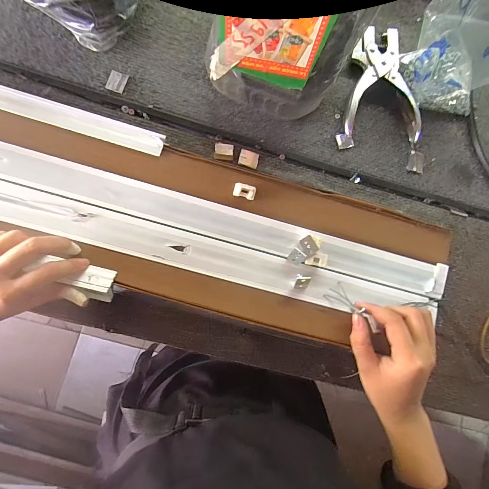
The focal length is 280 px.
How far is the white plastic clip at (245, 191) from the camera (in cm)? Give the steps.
Opposite edges: (233, 188), (255, 194)
Actual size across the line of sight ≈ 2.6 cm
Apparent size = √((255 - 233)² + (194 - 188)²) = 23 px
Depth = focal length · actual size / apparent size = 280 · 2.6 / 23 = 31.7 cm
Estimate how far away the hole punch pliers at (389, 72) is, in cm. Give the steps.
Opposite edges: (373, 25), (349, 148)
Actual size across the line of sight ≈ 16.3 cm
Apparent size = √((373 - 349)² + (148 - 25)²) = 125 px
Depth = focal length · actual size / apparent size = 280 · 16.3 / 125 = 36.5 cm
